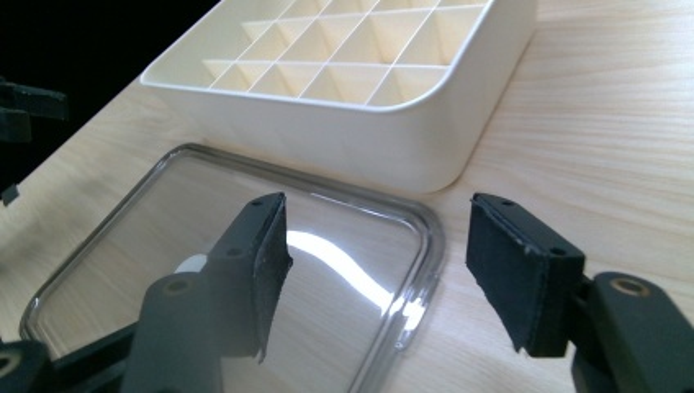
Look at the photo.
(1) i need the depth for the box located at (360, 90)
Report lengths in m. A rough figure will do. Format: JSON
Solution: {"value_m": 0.26}
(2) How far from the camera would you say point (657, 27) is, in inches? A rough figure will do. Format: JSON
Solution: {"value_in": 9}
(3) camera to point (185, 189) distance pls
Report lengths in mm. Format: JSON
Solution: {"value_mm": 321}
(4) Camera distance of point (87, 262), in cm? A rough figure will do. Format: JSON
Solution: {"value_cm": 31}
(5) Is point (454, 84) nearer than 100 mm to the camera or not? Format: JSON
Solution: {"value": false}
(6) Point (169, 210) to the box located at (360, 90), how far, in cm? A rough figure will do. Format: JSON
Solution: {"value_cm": 20}
